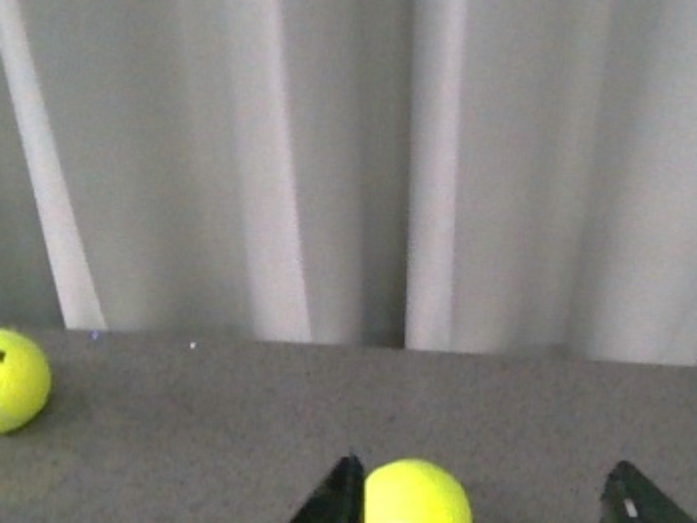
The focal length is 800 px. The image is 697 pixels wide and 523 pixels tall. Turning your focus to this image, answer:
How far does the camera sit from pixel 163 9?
0.536 m

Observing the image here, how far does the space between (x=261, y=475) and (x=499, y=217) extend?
0.803 ft

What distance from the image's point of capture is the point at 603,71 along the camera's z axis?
523 mm

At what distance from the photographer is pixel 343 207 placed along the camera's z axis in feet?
1.936

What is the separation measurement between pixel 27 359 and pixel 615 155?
0.424m

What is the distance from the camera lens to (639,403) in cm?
57.4

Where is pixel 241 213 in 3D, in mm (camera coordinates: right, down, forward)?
(-79, -35, 607)

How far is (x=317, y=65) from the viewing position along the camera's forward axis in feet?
1.715

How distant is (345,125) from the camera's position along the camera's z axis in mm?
553

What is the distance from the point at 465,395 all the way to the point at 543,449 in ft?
0.250

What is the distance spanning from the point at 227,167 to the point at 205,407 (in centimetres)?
17.4

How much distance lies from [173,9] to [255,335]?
26.5cm

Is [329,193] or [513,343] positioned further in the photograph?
[513,343]

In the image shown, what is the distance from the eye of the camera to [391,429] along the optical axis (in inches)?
21.71

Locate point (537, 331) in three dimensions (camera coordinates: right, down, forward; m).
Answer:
(0.155, 0.057, 0.641)

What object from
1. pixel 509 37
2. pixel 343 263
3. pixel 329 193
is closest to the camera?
pixel 509 37

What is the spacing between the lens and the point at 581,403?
0.575m

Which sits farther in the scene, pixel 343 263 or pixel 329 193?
pixel 343 263

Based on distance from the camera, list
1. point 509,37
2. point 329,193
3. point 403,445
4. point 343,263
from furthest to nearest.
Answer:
1. point 343,263
2. point 329,193
3. point 403,445
4. point 509,37

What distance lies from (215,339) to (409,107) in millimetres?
247

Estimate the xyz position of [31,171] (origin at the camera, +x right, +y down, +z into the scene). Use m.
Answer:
(-0.227, -0.064, 0.590)

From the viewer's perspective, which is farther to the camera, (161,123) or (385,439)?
(161,123)

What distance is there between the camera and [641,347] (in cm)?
61.7
